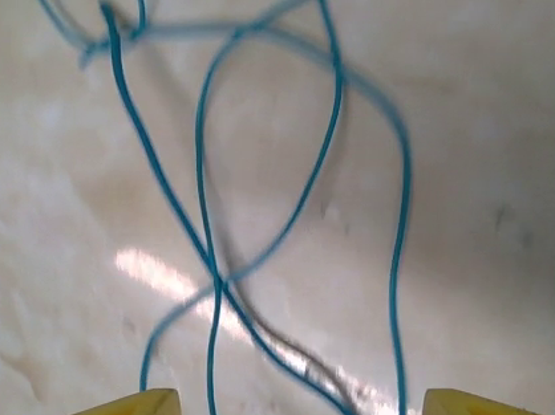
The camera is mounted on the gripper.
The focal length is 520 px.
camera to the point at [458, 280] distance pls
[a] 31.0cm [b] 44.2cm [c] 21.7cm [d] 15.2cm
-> [d] 15.2cm
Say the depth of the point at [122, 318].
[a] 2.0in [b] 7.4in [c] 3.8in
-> [b] 7.4in
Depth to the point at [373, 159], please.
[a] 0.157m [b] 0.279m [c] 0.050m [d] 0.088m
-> [a] 0.157m
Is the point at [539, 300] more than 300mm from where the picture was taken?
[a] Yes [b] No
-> [b] No
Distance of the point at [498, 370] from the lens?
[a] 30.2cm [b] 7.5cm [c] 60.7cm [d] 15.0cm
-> [d] 15.0cm
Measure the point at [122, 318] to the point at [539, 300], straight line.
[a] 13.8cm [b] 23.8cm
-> [a] 13.8cm
